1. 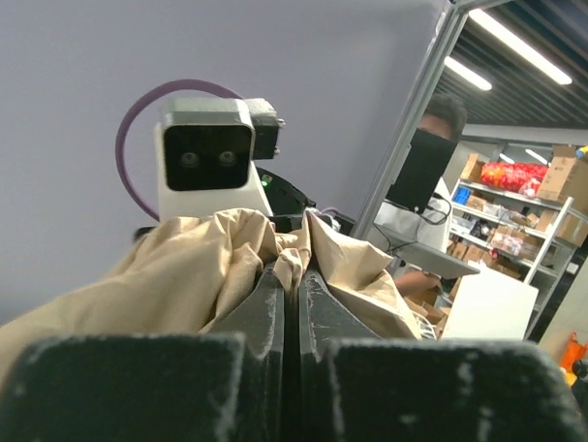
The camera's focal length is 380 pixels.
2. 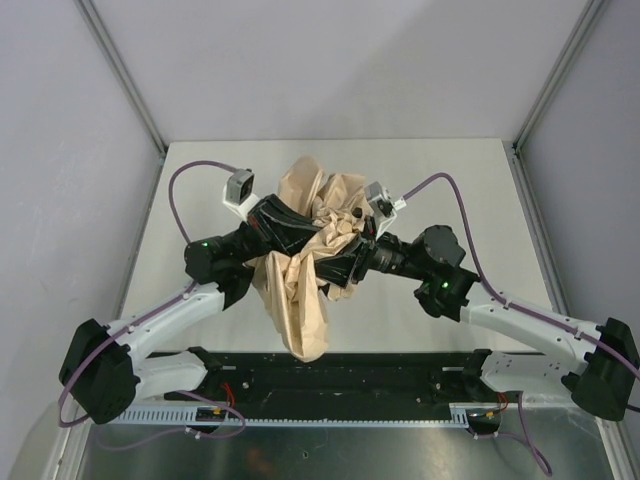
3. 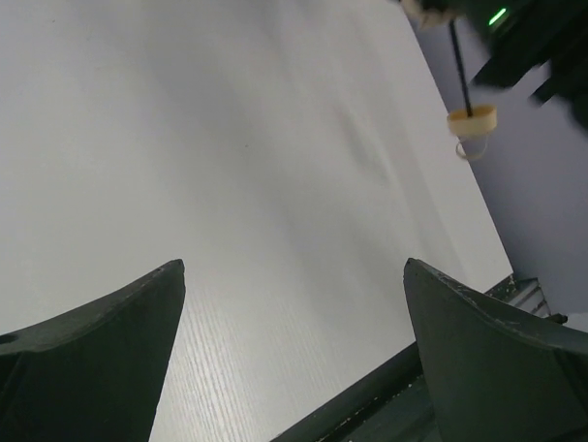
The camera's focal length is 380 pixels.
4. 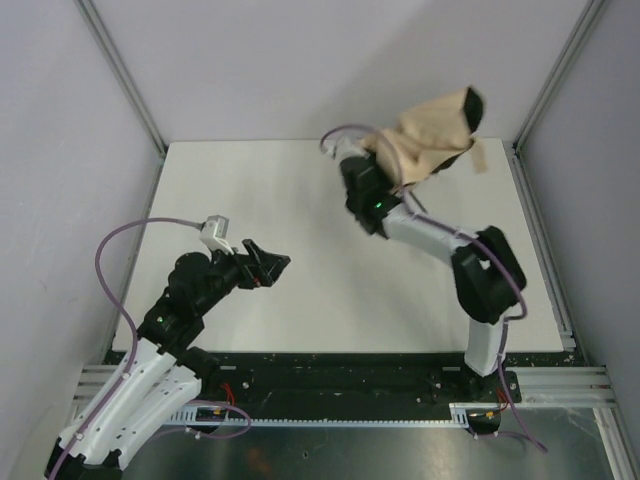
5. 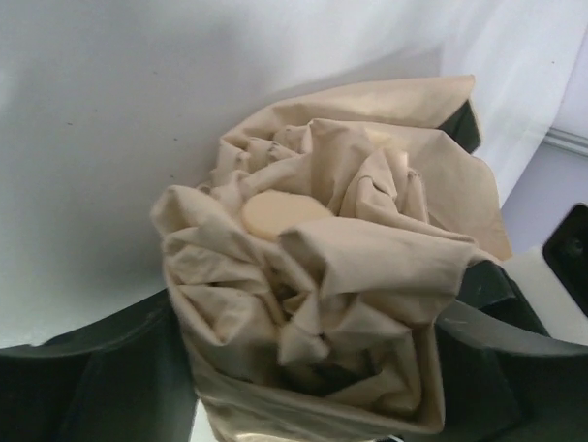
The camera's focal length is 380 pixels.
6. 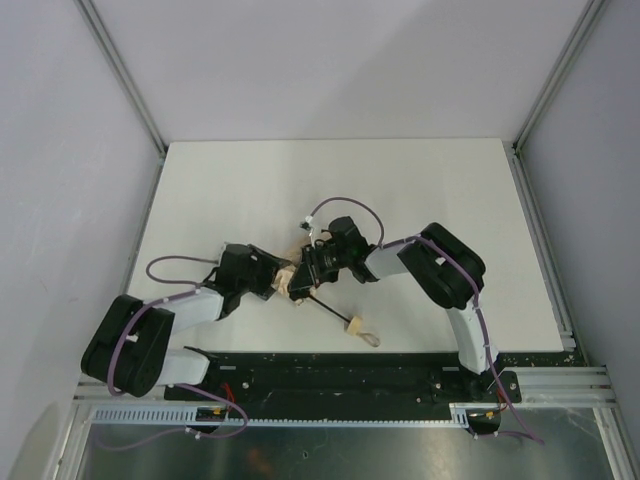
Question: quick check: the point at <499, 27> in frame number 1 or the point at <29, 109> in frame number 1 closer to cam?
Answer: the point at <29, 109> in frame number 1

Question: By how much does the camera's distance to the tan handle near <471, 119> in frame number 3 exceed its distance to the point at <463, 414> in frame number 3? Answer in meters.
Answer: 0.341 m

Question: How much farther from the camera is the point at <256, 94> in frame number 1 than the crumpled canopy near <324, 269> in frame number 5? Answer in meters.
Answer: 0.665 m

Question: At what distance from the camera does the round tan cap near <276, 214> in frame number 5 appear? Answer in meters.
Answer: 0.092 m

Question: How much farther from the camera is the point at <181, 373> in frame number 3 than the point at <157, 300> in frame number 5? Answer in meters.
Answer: 0.214 m

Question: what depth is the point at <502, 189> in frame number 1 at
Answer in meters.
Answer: 4.216 m

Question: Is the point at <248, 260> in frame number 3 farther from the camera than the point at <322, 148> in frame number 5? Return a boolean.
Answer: true

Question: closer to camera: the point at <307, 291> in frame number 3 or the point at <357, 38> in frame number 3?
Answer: the point at <307, 291> in frame number 3

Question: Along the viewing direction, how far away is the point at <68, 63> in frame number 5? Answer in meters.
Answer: 0.082 m

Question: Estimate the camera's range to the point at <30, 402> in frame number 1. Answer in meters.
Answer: 0.031 m

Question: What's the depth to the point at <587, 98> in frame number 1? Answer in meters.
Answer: 3.369 m

